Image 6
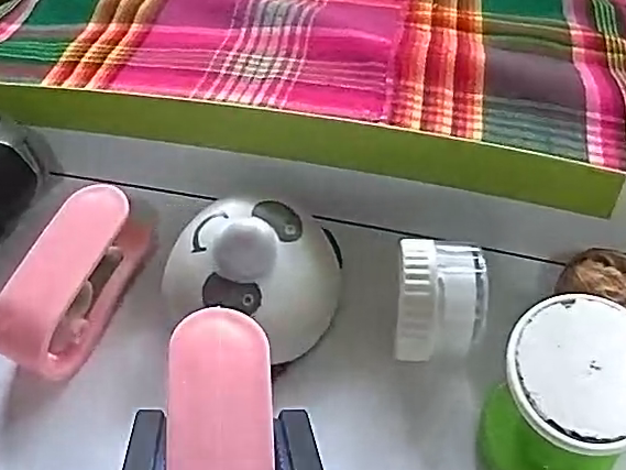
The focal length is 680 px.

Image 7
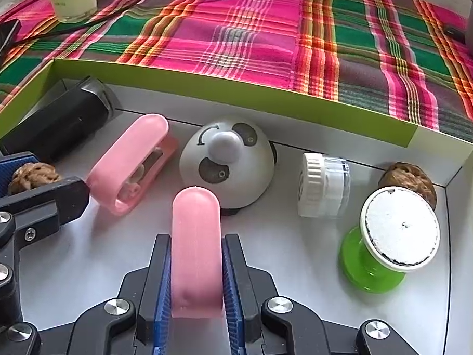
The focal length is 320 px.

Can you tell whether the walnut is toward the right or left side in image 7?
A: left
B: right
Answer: B
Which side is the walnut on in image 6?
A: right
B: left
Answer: A
